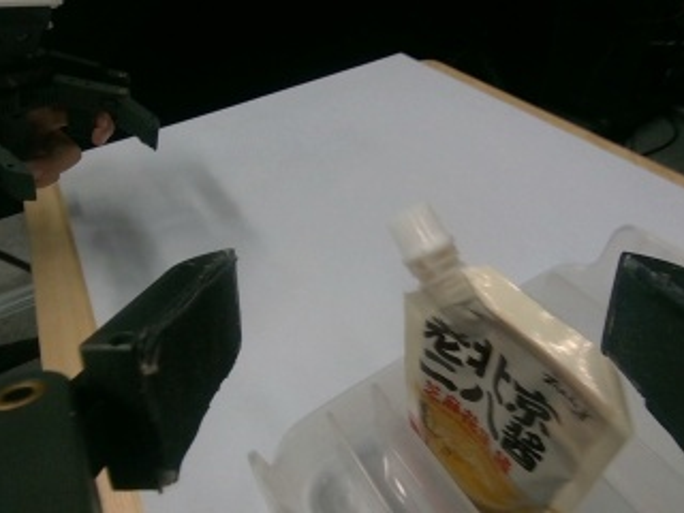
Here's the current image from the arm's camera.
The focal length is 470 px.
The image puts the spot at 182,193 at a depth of 50 cm.
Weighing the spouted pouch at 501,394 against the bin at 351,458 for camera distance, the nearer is the spouted pouch.
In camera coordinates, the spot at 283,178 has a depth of 49 cm.
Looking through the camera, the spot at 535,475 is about 16 cm away.
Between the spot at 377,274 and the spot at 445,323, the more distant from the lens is the spot at 377,274.
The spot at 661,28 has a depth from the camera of 149 cm.
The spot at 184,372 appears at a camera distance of 7 cm.
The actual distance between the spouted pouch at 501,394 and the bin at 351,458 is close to 8 cm.
